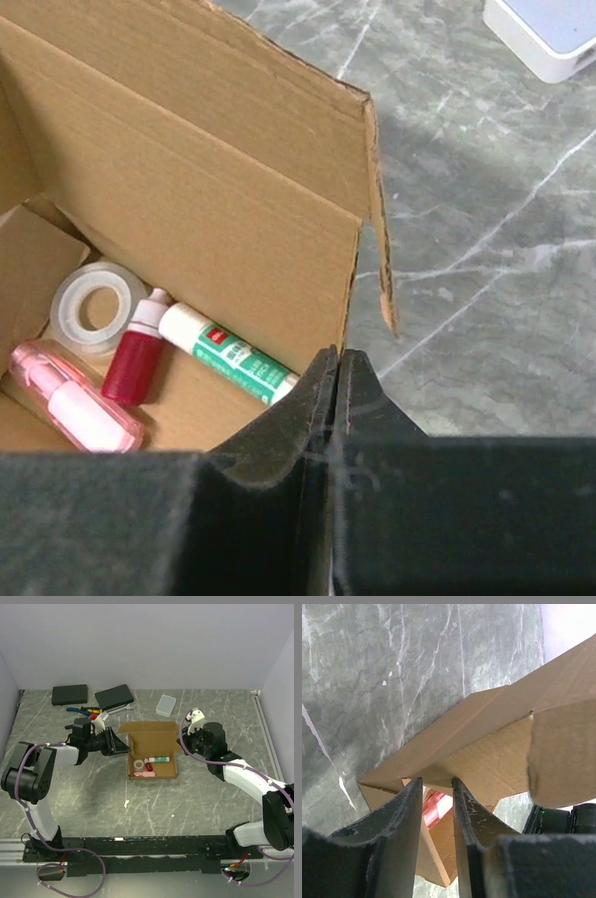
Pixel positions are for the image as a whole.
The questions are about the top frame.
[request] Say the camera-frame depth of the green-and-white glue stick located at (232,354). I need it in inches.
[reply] Roughly 10.0 inches.
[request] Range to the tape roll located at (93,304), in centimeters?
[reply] Roughly 29.7 centimeters.
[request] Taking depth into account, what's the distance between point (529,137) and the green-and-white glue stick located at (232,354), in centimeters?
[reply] Roughly 20.2 centimeters.
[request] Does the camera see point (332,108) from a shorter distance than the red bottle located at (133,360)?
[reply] Yes.
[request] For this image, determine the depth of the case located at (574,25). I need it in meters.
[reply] Roughly 0.281 meters.
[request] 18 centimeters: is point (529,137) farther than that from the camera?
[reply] Yes.
